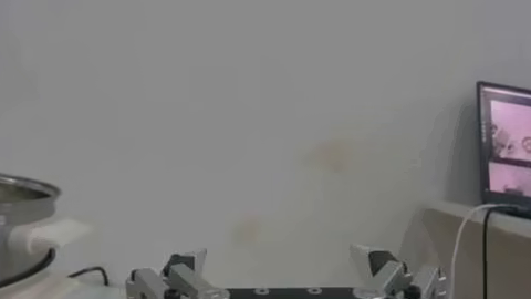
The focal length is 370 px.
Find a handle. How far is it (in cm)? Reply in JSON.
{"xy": [50, 236], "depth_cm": 33.3}
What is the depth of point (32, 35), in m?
0.718
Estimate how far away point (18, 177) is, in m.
0.504
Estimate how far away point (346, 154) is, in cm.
75.3
